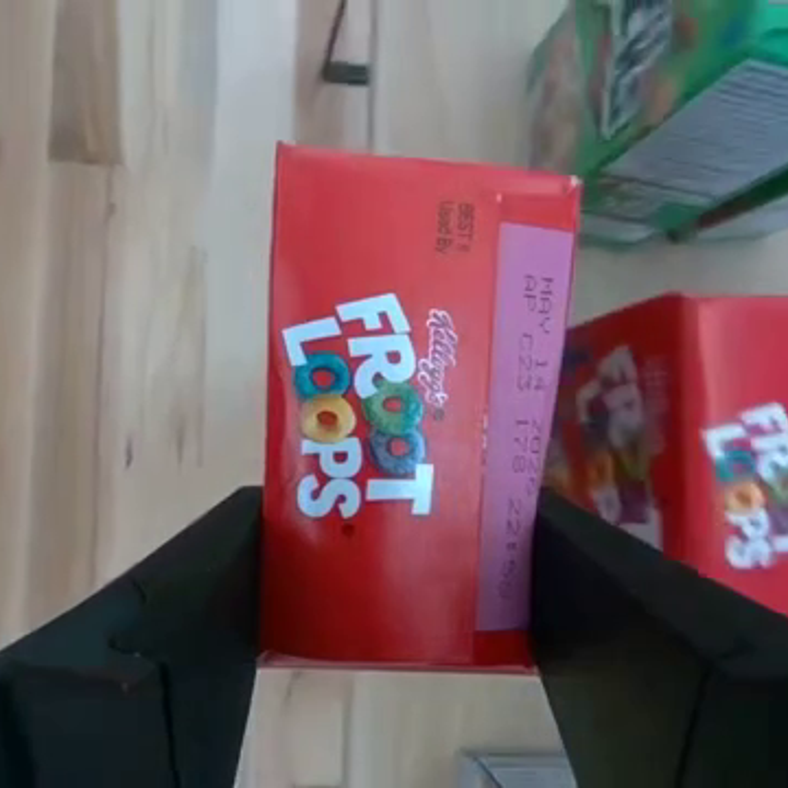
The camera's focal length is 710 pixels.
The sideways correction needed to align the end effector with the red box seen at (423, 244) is 0.3 centimeters to the right.
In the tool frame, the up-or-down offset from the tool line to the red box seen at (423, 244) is 4.3 centimeters up.
